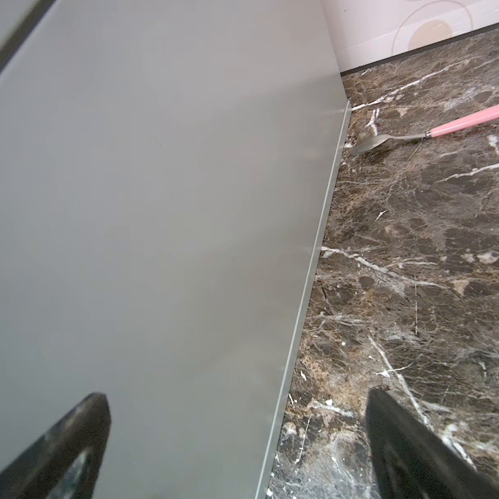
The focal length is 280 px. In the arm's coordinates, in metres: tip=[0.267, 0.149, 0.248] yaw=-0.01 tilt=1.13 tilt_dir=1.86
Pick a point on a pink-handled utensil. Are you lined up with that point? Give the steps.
Pink-handled utensil: pixel (477, 117)
Spot straight below the gripper: (368, 429)
Gap right in the image ≈ 0.195 m
Gap up in the image ≈ 0.281 m
Image right, in the arm's axes = (cos(yaw), sin(yaw)) = (cos(-0.01), sin(-0.01)) = (1.000, -0.010)
Image up, in the arm's axes = (-sin(yaw), cos(yaw)) = (0.010, 1.000)
Move = gap right · image right + gap up · image up = 0.195 · (1.000, -0.010) + 0.281 · (0.010, 1.000) = (0.198, 0.279) m
New position = tip + move = (0.267, 0.149) + (0.198, 0.279) = (0.465, 0.428) m
Distance to move = √(0.198² + 0.279²) = 0.342 m
Lined up (within 0.02 m)? 0.342 ≥ 0.02, so no
